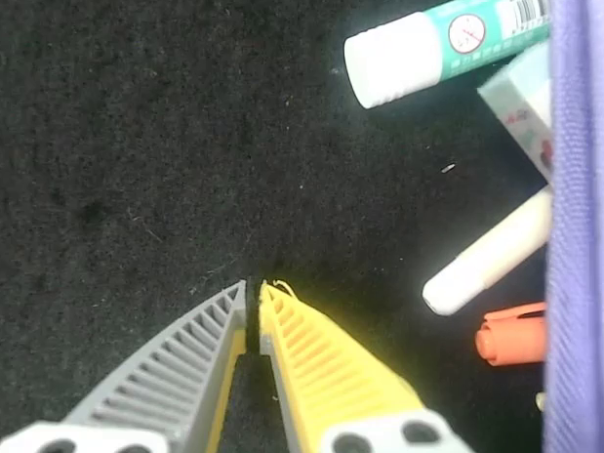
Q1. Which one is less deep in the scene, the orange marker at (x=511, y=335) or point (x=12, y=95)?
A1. the orange marker at (x=511, y=335)

